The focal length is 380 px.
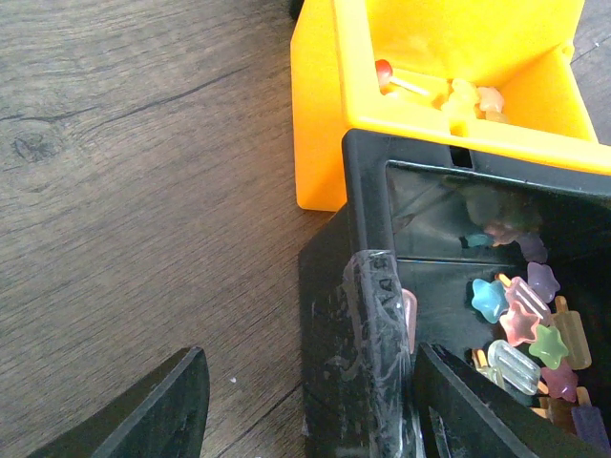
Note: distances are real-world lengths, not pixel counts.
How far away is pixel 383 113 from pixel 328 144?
34mm

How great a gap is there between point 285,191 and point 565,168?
10.9 centimetres

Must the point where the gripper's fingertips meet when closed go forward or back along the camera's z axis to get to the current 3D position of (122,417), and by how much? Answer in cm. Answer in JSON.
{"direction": "back", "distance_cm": 3.5}

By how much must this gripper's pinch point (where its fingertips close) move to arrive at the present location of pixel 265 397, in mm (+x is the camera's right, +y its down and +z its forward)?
(-17, 28, 46)

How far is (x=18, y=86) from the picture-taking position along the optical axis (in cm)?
15.1

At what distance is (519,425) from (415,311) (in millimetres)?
113

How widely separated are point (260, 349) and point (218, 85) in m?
0.13

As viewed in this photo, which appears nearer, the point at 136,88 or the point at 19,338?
the point at 19,338

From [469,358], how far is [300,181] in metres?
0.11

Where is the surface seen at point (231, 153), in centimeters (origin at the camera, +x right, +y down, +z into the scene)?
(-3.6, -3.7, 17.3)

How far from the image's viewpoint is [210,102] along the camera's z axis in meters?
0.18

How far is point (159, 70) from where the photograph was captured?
0.18 m

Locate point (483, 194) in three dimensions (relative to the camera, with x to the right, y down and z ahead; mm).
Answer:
(55, -12, 117)

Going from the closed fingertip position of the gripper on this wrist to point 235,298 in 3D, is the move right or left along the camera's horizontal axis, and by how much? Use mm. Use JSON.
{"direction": "left", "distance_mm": 30}

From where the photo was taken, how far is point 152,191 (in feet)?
0.51

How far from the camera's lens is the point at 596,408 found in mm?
165

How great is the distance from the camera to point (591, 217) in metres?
0.14

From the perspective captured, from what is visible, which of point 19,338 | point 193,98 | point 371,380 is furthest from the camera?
point 193,98

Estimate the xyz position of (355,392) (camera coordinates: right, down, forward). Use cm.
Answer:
(1.2, 4.1, 9.5)

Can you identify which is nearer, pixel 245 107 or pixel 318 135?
pixel 318 135

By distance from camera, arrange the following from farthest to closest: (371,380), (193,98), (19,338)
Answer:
(193,98) > (19,338) > (371,380)

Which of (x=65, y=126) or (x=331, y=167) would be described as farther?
(x=65, y=126)

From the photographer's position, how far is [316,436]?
0.420ft

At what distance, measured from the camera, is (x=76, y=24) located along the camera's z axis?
0.17 m

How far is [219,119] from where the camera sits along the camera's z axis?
177 mm

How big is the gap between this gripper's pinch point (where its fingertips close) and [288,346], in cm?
5.7
